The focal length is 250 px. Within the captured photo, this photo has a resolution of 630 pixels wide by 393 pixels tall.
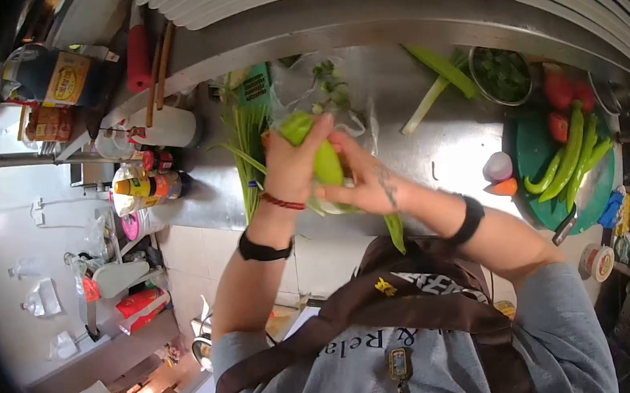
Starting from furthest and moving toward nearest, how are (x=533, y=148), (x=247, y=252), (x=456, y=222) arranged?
(x=533, y=148) → (x=247, y=252) → (x=456, y=222)

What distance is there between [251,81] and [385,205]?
21.97 inches

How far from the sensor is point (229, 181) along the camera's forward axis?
698 millimetres

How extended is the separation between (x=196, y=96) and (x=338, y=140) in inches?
24.16

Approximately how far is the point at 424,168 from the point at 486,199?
0.581 ft

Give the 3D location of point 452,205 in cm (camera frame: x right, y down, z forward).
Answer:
(16.4, 1.1, 26.1)

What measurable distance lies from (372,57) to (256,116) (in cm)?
33.0

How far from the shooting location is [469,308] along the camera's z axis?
8.56 inches

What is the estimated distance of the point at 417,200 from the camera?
27.6cm

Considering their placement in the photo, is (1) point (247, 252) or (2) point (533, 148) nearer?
(1) point (247, 252)

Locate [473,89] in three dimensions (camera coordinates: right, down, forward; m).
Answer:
(0.366, -0.256, 0.451)

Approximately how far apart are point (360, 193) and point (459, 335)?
0.656 feet

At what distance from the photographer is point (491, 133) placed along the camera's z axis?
472 mm

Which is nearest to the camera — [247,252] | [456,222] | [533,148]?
[456,222]

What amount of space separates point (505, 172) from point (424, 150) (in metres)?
0.205

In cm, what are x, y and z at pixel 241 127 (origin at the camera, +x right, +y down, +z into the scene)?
(-20.3, -18.3, 62.7)

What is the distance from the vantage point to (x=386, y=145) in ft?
1.805

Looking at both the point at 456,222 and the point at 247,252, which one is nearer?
the point at 456,222

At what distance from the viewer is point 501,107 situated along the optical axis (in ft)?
1.490

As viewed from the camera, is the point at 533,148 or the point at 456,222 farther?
the point at 533,148

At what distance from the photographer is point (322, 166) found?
31.9 centimetres

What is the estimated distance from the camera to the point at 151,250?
1952mm

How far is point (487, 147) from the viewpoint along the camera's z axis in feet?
1.575
